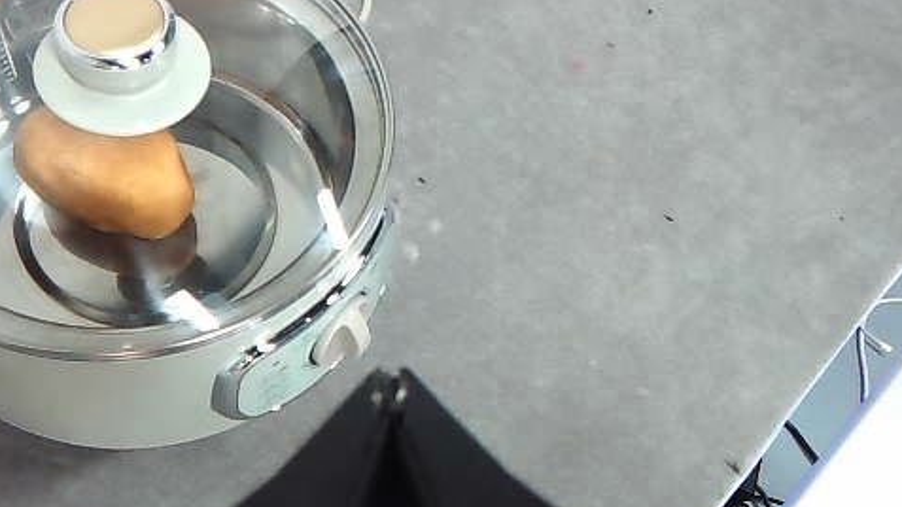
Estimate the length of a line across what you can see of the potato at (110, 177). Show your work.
Physical span ≈ 8.8 cm
Edges: (14, 159), (194, 193)
Apparent span = √((194 - 14)² + (193 - 159)²) = 183 px
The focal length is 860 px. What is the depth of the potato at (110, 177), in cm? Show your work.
Distance from the camera = focal length × physical span / apparent span = 860 × 8.8 / 183 = 41.4 cm
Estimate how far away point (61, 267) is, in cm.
44.7
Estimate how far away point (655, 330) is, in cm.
52.3
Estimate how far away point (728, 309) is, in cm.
53.6
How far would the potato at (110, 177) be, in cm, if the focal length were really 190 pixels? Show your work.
Distance from the camera = focal length × physical span / apparent span = 190 × 8.8 / 183 = 9.1 cm
